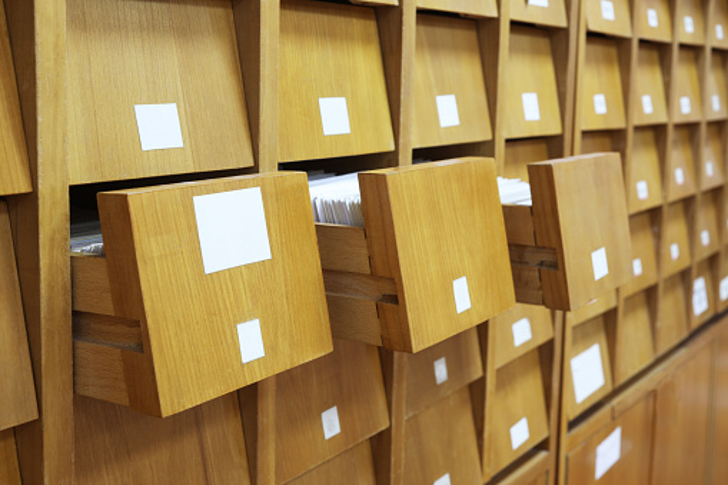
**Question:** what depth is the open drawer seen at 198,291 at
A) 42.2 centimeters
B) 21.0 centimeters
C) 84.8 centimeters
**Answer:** C

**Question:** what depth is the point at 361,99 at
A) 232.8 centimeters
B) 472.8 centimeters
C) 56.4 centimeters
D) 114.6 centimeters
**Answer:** D

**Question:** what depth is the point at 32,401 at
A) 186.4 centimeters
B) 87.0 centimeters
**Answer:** B

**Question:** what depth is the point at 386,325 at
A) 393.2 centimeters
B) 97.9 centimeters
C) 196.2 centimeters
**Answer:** B

